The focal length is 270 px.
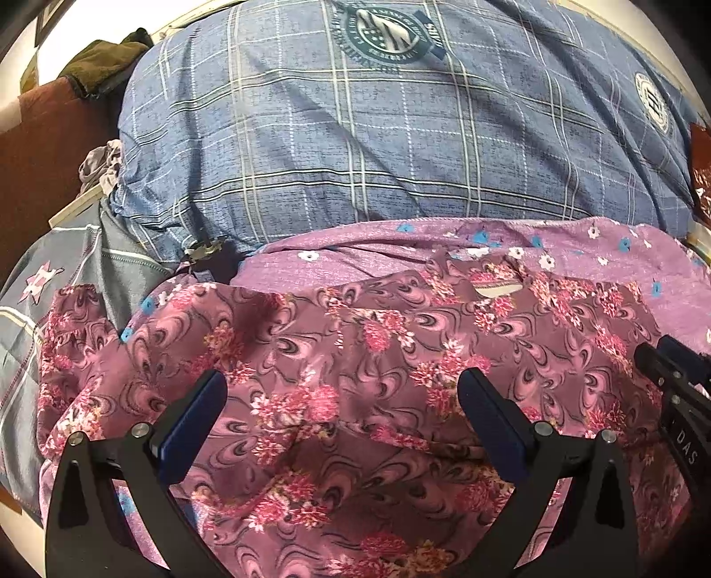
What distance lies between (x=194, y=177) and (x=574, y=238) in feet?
1.731

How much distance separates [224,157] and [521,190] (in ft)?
1.314

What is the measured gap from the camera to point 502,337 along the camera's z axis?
0.599ft

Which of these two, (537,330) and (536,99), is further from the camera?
(536,99)

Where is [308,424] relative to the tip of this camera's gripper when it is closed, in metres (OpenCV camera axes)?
(-0.020, 0.049, 0.027)

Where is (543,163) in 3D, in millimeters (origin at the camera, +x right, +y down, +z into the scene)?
(263, -166, 255)

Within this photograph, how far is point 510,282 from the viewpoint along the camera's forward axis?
0.242 m

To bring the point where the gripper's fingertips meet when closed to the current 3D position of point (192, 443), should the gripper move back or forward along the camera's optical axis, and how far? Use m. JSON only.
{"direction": "back", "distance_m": 0.058}

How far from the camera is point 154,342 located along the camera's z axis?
0.504 ft

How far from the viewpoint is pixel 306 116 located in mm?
291

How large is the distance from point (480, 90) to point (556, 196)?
0.170 m

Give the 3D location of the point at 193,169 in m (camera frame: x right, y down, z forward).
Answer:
(-0.213, -0.176, 0.325)

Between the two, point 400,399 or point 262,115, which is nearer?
point 400,399

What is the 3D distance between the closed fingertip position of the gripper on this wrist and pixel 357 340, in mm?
59

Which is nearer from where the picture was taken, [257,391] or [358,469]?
[358,469]

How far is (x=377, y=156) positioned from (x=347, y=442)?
0.292 m

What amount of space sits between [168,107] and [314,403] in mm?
455

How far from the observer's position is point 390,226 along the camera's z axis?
314 mm

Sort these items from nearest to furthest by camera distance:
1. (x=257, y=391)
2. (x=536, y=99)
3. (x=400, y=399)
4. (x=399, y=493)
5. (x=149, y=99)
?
(x=399, y=493), (x=400, y=399), (x=257, y=391), (x=536, y=99), (x=149, y=99)

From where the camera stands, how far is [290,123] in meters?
0.296

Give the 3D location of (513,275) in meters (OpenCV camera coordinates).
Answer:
(0.183, -0.017, 0.249)

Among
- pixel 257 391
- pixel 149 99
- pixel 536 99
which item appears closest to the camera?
pixel 257 391

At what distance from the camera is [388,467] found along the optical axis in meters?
0.136

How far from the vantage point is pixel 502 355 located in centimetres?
17.2

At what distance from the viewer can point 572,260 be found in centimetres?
24.1

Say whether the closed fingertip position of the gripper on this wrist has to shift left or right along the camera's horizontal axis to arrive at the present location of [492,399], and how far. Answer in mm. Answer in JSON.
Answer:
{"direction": "right", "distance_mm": 53}

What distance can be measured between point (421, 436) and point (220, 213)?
1.176 ft
